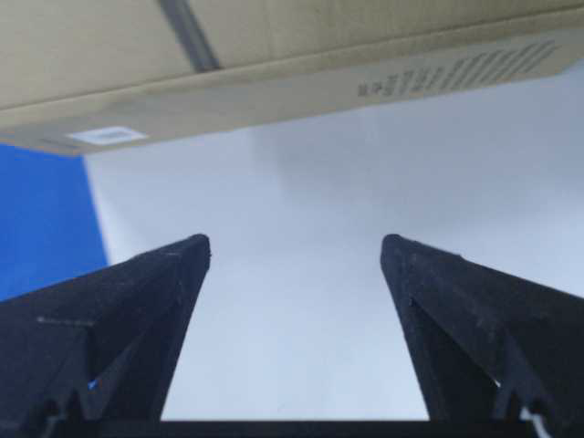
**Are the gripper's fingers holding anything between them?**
No, the space between the fingers is empty.

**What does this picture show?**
Two dark gripper fingers reach over a plain whitish surface toward a brown cardboard box, with a blue area at the left edge.

**Tell me how far into the scene point <138, 158> sits, measured from the camera. In inches, please.**
12.5

**Of point <58, 163> and point <132, 24>, which is a longer way from the camera?**
point <58, 163>

**How far is point <314, 348> from where the picture was taken, in inches?**
12.3

**Quick one: point <505, 201> nearer the lens than the box at pixel <275, 54>? (Y/N)**
N.

